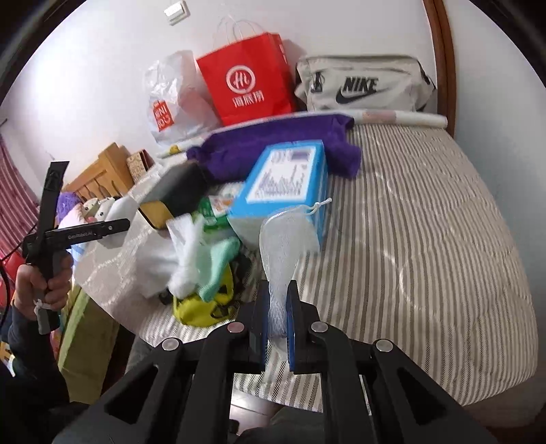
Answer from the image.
direct distance the surface at 234,183–the surface at 150,242 - 0.19 m
real distance the surface at 290,118 to the surface at 321,83 - 0.13 m
the surface at 342,403 camera distance - 0.04 m
line length the surface at 366,107 to the surface at 342,403 - 0.54 m
depth to the surface at 210,235 - 0.23 m
